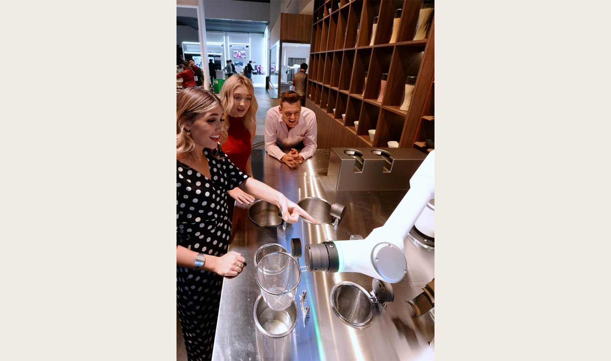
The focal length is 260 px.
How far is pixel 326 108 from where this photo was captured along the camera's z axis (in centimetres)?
507

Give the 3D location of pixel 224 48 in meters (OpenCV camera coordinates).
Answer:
(-5.21, -8.51, 16.78)

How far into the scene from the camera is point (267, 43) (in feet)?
49.0

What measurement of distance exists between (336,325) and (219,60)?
19179mm

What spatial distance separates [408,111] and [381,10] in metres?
1.29

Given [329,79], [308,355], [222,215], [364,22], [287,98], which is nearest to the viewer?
[308,355]

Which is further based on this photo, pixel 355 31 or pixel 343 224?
pixel 355 31

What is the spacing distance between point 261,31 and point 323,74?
13.8 meters

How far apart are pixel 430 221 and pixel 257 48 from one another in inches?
727

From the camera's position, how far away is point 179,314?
1.39 m

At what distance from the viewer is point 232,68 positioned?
1441 cm

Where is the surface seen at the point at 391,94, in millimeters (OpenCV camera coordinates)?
(848, -844, 2559)

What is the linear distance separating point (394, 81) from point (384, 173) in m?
1.24

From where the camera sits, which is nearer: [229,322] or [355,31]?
[229,322]

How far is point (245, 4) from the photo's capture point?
1359 cm

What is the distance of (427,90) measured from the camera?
6.76ft

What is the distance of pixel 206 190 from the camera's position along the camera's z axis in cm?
118

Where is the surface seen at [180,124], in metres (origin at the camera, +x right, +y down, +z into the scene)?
(-0.55, -0.25, 1.16)

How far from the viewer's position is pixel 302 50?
8664 mm

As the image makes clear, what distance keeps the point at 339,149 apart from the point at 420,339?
4.07 feet

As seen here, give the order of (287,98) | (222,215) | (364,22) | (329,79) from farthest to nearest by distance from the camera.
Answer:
(329,79) > (364,22) > (287,98) > (222,215)

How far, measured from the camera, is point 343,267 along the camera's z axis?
741 mm

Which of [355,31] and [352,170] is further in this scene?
[355,31]
